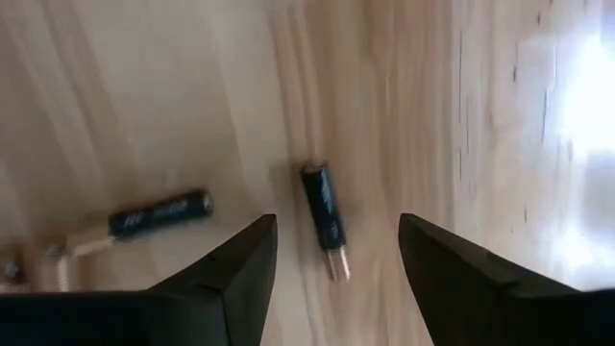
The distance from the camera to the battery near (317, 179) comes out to eleven centimetres.
